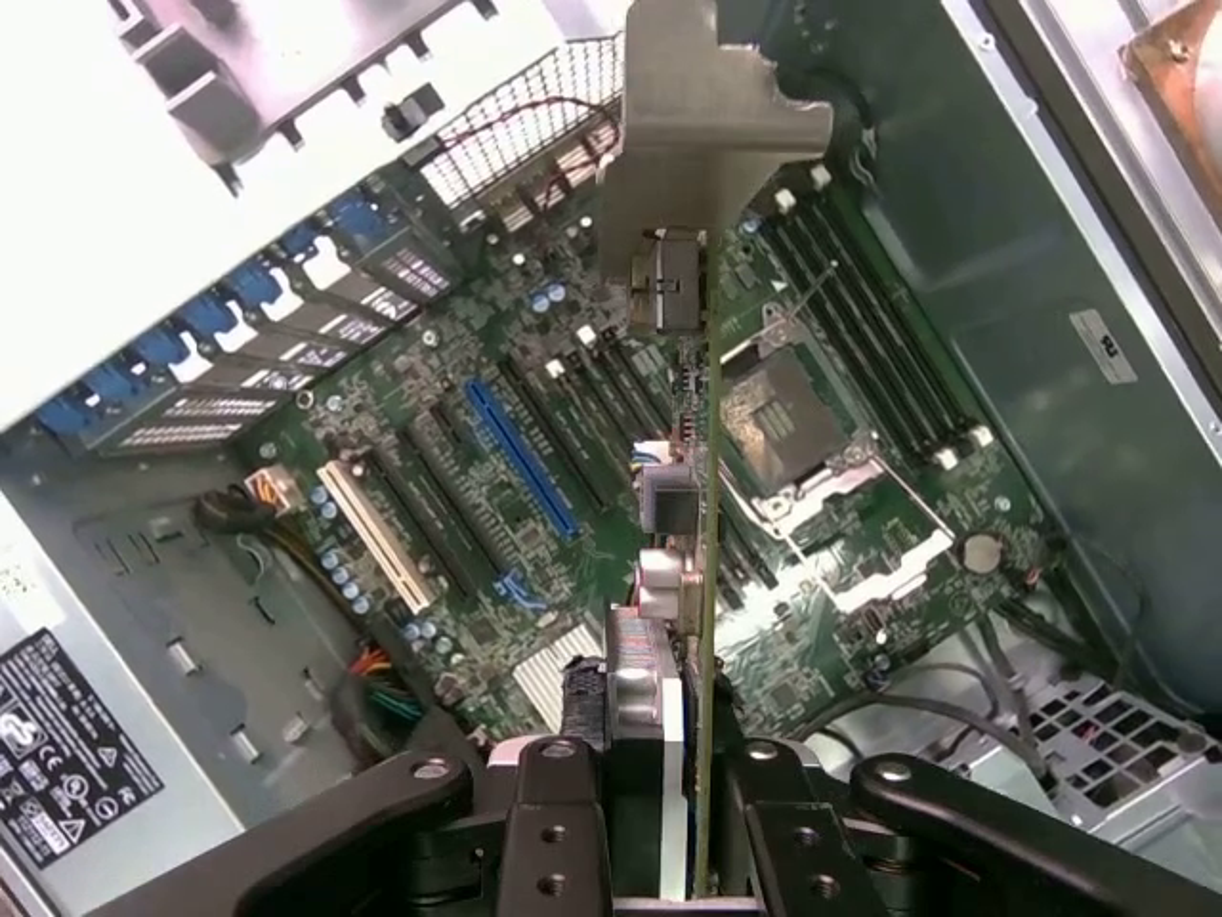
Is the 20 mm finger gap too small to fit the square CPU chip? yes
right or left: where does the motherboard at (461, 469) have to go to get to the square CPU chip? right
